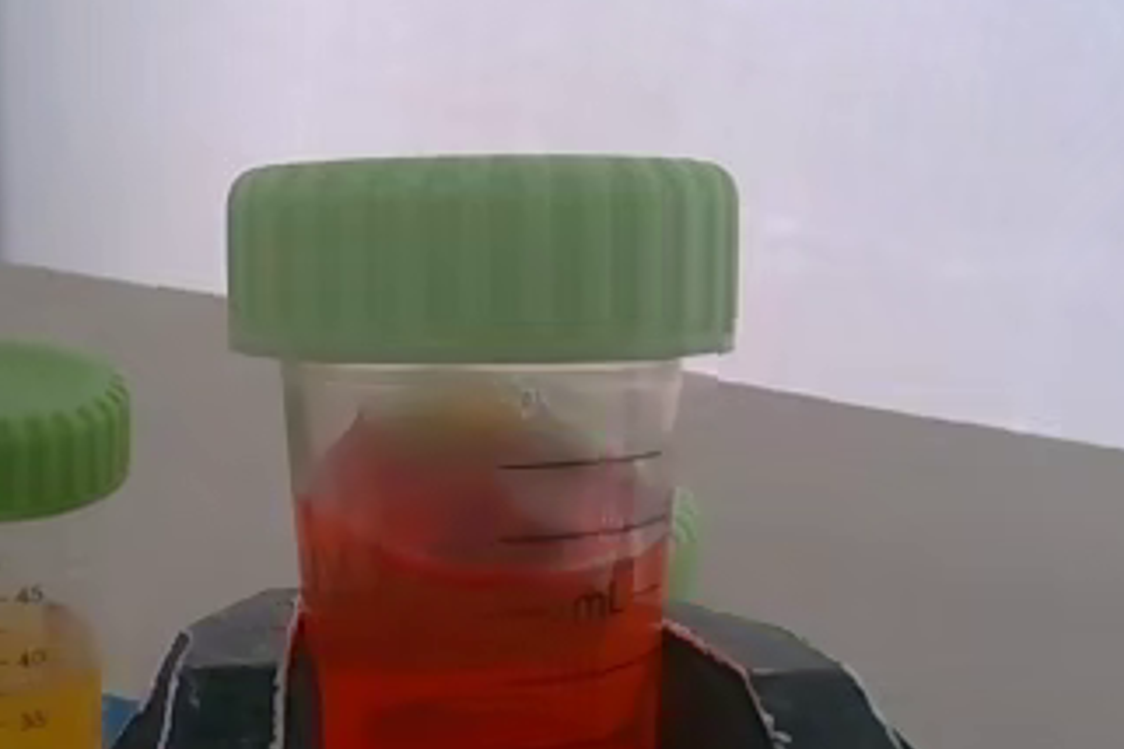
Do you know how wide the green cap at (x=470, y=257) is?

1.1 centimeters.

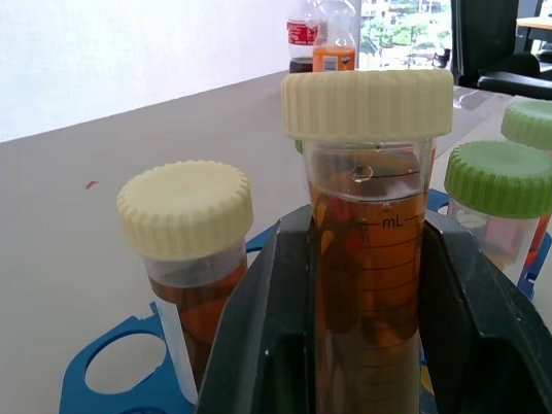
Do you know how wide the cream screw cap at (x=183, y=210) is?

3.7 centimeters.

